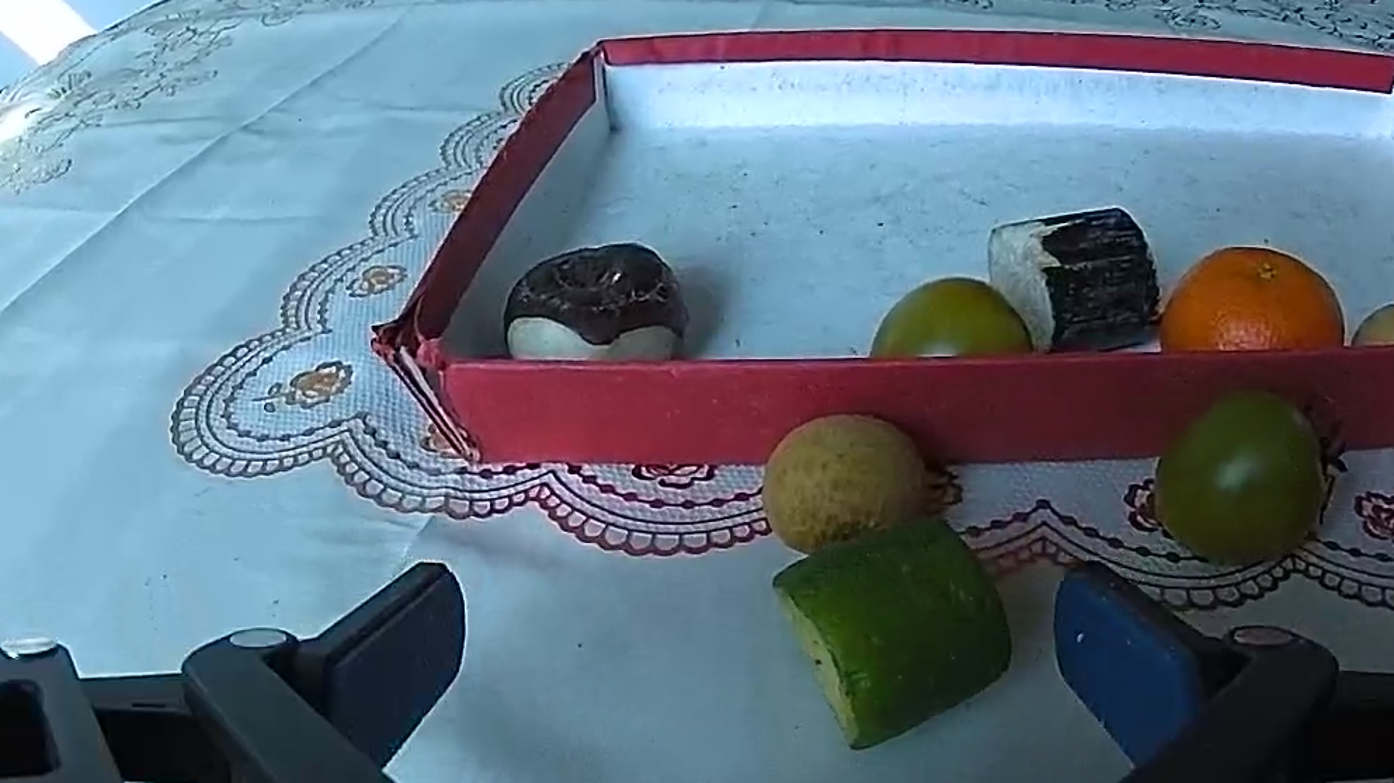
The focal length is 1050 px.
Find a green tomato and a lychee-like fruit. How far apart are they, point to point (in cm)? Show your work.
Green tomato: pixel (1244, 476), depth ≈ 18.0 cm
Lychee-like fruit: pixel (847, 483), depth ≈ 18.8 cm
Difference in the image plane ≈ 7.4 cm
Depth difference = 18.8 − 18.0 = 0.8 cm
Straight-line distance = √(difference in the image plane² + depth difference²) = √(7.4² + 0.8²) = 7.4 cm
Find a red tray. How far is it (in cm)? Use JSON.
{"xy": [1054, 410], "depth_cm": 20.7}
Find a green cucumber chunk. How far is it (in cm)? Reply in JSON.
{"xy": [896, 630], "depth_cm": 15.4}
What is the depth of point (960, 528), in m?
0.21
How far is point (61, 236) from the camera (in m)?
0.34
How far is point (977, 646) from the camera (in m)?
0.16
